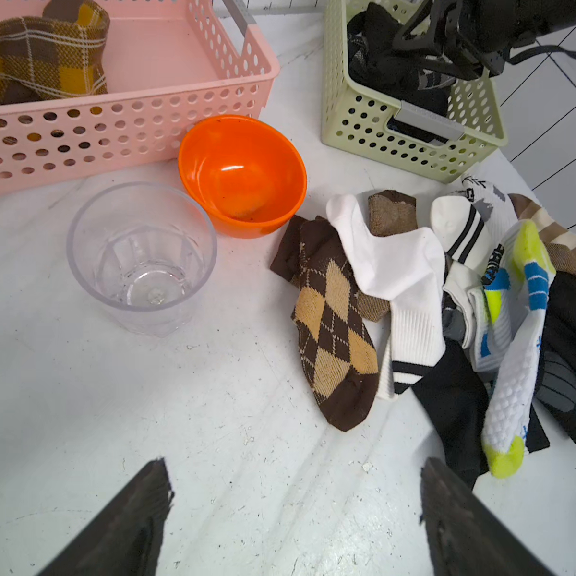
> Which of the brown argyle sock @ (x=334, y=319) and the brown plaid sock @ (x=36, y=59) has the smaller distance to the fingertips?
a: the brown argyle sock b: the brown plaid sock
a
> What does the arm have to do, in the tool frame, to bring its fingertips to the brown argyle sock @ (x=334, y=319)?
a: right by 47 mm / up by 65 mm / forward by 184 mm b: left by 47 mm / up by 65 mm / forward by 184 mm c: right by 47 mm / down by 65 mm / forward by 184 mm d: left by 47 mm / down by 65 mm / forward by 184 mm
c
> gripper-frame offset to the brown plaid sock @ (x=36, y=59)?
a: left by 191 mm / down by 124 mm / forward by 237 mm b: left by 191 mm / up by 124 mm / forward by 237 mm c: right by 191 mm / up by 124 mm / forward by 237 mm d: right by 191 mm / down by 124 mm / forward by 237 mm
b
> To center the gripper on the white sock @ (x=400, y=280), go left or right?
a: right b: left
a
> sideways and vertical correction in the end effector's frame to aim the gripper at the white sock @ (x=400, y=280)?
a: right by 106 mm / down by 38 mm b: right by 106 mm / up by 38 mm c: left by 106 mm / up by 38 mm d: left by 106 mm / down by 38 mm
a
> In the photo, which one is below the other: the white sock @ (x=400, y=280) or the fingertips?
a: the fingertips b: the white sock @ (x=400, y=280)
a
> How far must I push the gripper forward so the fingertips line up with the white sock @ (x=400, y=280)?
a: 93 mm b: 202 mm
b
